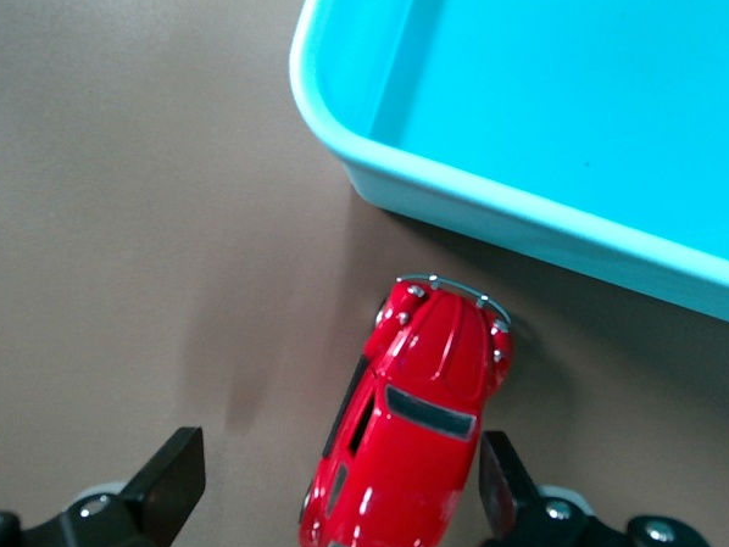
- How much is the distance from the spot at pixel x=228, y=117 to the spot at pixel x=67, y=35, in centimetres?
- The distance is about 7.0 centimetres.
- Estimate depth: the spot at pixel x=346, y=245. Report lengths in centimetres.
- It's 18.3 centimetres away.
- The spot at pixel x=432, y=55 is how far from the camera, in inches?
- Looks like 7.0 inches.
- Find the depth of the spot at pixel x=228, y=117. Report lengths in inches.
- I'd estimate 7.2 inches.
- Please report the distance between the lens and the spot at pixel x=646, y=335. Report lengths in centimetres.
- 18.4 centimetres.
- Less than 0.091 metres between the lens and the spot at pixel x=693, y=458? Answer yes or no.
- no
